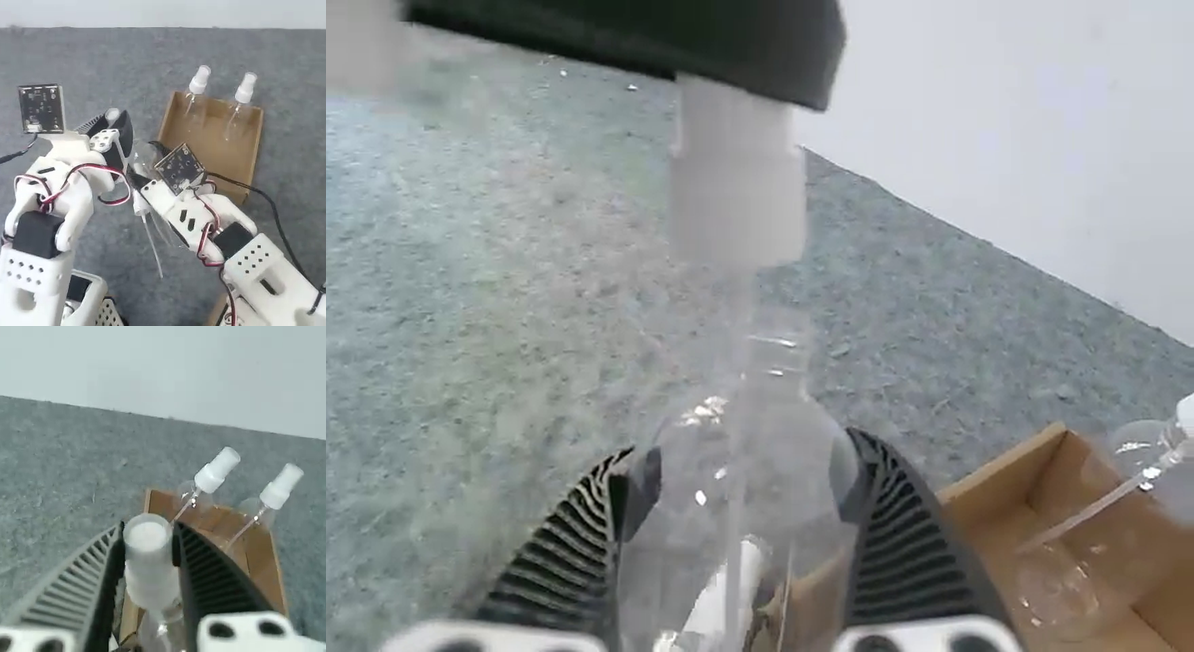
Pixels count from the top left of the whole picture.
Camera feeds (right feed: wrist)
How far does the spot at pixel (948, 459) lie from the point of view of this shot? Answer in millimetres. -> Approximately 308 mm
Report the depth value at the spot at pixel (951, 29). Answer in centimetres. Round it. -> Approximately 39 cm
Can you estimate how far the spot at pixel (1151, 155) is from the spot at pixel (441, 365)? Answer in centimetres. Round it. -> Approximately 40 cm
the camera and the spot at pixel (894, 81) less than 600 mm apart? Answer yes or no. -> Yes
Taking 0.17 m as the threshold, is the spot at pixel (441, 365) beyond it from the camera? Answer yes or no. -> Yes
